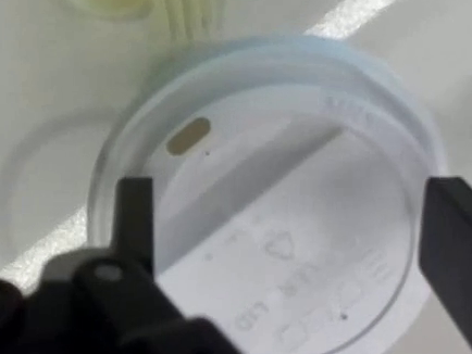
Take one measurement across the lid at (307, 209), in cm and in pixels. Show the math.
Physical span ≈ 7.9 cm
Edge pixels: (152, 90), (424, 299)
Apparent span = sqrt((424 - 152)^2 + (299 - 90)^2) = 343 px
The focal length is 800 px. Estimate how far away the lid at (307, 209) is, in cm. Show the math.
Distance = focal length * physical span / apparent span = 800 * 7.9 / 343 = 18.4 cm
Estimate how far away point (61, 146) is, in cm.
30.4
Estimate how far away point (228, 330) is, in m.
0.184
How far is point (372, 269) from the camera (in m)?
0.182
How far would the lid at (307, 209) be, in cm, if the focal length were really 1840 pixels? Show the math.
Distance = focal length * physical span / apparent span = 1840 * 7.9 / 343 = 42.4 cm
